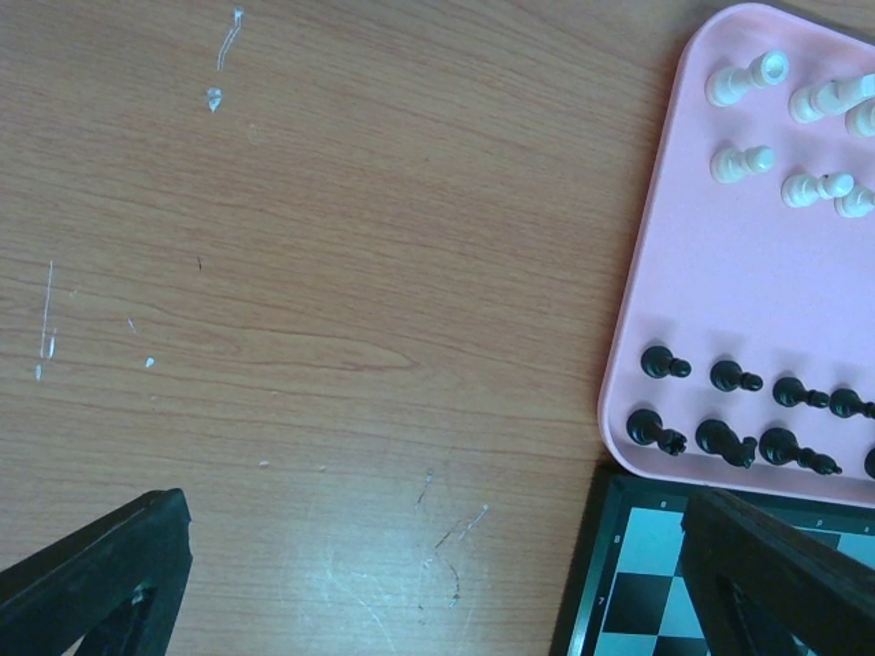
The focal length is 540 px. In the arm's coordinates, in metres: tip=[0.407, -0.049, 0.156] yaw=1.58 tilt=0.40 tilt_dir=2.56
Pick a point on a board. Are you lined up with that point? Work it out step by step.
Board: pixel (626, 607)
Going straight down, the gripper lands at: (361, 376)
Error right in the image: about 0.124 m
Error up in the image: about -0.117 m
Image right, in the arm's axes = (cos(yaw), sin(yaw)) = (cos(1.58), sin(1.58)) = (-0.009, 1.000)
Image up, in the arm's axes = (-sin(yaw), cos(yaw)) = (-1.000, -0.009)
Move = error right * image right + error up * image up = 0.124 * (-0.009, 1.000) + (-0.117) * (-1.000, -0.009) = (0.116, 0.125) m
Target = tip + move = (0.407, -0.049) + (0.116, 0.125) = (0.523, 0.076) m
Length of the move = sqrt(0.116^2 + 0.125^2) = 0.171 m
Lined up (within 0.02 m)? 0.171 >= 0.02, so no
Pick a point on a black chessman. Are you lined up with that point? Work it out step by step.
Black chessman: pixel (645, 429)
Going straight down, the gripper lands at: (361, 376)
Error right in the image: about 0.133 m
Error up in the image: about -0.030 m
Image right, in the arm's axes = (cos(yaw), sin(yaw)) = (cos(1.58), sin(1.58)) = (-0.009, 1.000)
Image up, in the arm's axes = (-sin(yaw), cos(yaw)) = (-1.000, -0.009)
Move = error right * image right + error up * image up = 0.133 * (-0.009, 1.000) + (-0.030) * (-1.000, -0.009) = (0.029, 0.133) m
Target = tip + move = (0.407, -0.049) + (0.029, 0.133) = (0.436, 0.084) m
Length of the move = sqrt(0.029^2 + 0.133^2) = 0.136 m
Lined up (within 0.02 m)? 0.136 >= 0.02, so no
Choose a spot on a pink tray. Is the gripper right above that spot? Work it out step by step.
Pink tray: pixel (745, 279)
Going straight down, the gripper lands at: (361, 376)
Error right in the image: about 0.189 m
Error up in the image: about 0.041 m
Image right, in the arm's axes = (cos(yaw), sin(yaw)) = (cos(1.58), sin(1.58)) = (-0.009, 1.000)
Image up, in the arm's axes = (-sin(yaw), cos(yaw)) = (-1.000, -0.009)
Move = error right * image right + error up * image up = 0.189 * (-0.009, 1.000) + 0.041 * (-1.000, -0.009) = (-0.043, 0.189) m
Target = tip + move = (0.407, -0.049) + (-0.043, 0.189) = (0.364, 0.140) m
Length of the move = sqrt((-0.043)^2 + 0.189^2) = 0.194 m
Lined up (within 0.02 m)? 0.194 >= 0.02, so no
